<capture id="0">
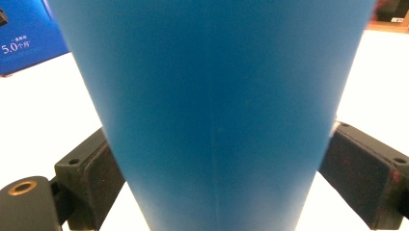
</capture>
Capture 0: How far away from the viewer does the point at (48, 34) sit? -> ~312 mm.
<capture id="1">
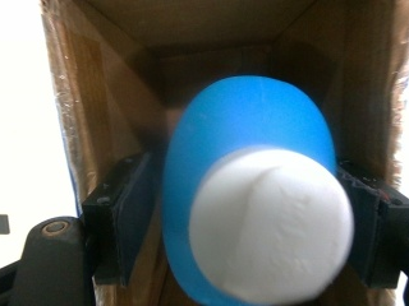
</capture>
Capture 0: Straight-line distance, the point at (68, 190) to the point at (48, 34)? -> ~346 mm.
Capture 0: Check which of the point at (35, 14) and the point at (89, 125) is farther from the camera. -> The point at (35, 14).
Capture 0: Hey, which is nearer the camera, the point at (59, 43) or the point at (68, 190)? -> The point at (68, 190).
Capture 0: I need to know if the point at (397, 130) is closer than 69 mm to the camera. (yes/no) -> No.
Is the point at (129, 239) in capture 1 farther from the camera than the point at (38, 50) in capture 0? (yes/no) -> No.
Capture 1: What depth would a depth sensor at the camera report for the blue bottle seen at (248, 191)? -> ~60 mm.
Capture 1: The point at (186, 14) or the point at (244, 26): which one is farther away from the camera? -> The point at (244, 26).
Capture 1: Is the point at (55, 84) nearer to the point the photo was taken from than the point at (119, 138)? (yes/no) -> Yes.
